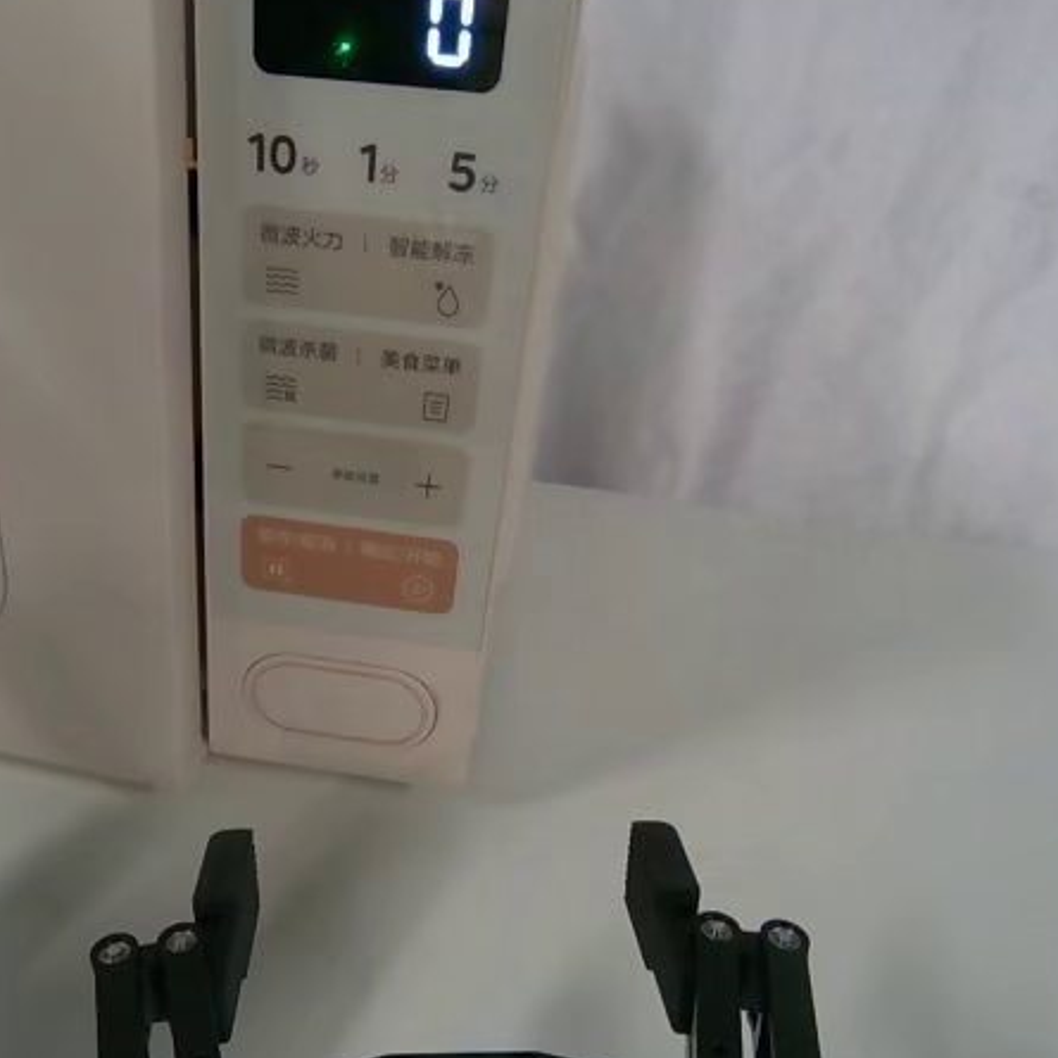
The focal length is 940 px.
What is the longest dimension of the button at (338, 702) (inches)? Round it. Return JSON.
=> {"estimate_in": 2}
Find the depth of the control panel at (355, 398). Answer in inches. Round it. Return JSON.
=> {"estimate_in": 9}
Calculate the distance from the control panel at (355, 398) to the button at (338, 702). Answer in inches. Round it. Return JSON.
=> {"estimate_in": 4}
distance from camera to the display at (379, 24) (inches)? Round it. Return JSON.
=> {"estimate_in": 8}
